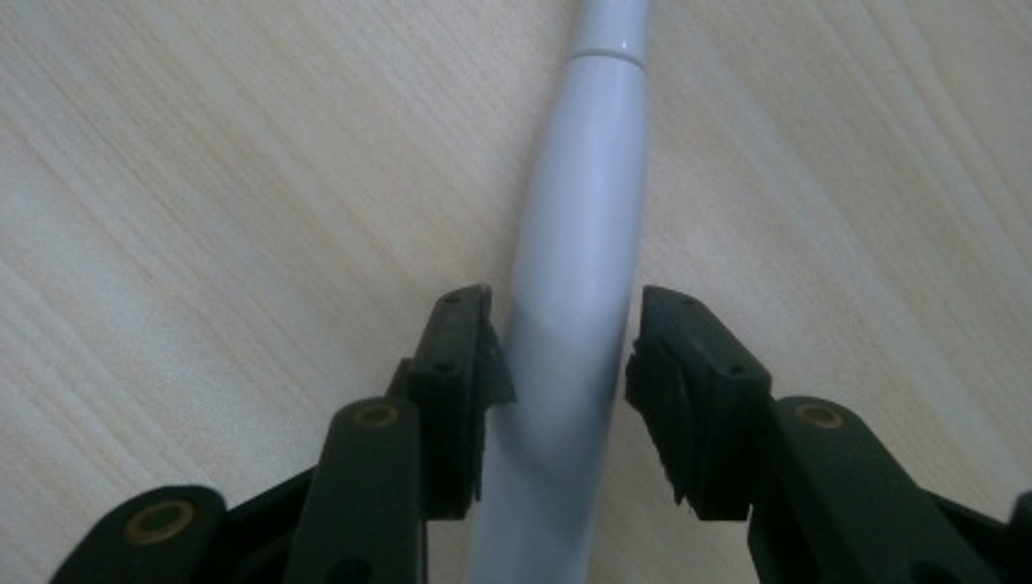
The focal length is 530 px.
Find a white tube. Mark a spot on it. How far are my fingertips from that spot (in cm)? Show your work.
Where the fingertips would meet: pixel (556, 322), depth ≈ 11.2 cm
White tube: pixel (582, 220), depth ≈ 8.5 cm
Ahead = object depth - fingertip depth = 8.5 - 11.2 = -2.7 cm
Right of the fingertips ≈ 0.2 cm
Down from the fingertips ≈ -1.8 cm
Distance = sqrt(ahead^2 + right^2 + down^2) = sqrt((-2.7)^2 + 0.2^2 + (-1.8)^2) = 3.3 cm
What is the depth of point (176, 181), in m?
0.116
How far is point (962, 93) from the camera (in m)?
0.129
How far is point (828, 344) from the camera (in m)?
0.130
